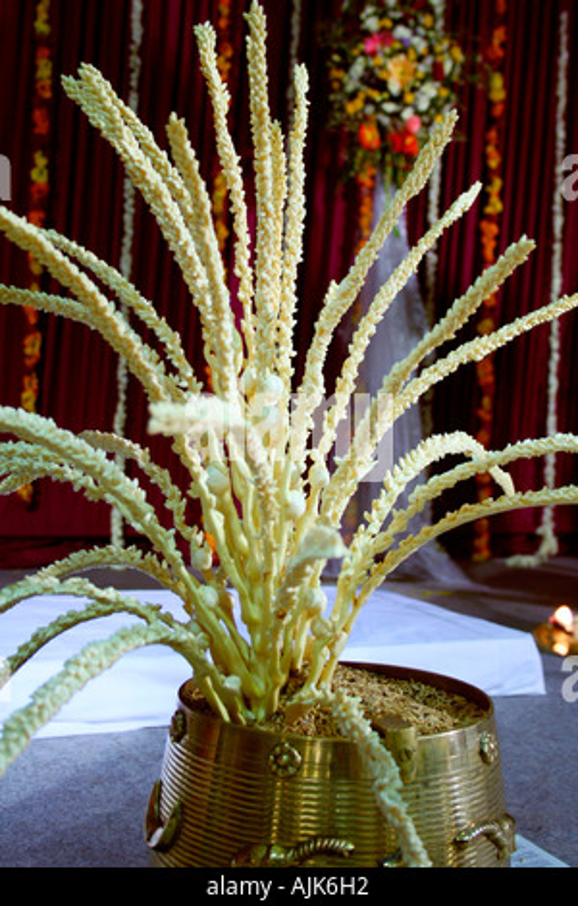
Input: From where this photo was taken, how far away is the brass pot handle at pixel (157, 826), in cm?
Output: 94.8cm.
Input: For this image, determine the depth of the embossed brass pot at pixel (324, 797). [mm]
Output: 873mm.
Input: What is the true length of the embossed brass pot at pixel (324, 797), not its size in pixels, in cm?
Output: 24.5cm.
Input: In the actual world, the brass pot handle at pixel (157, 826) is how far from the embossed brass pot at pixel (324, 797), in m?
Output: 0.150m.
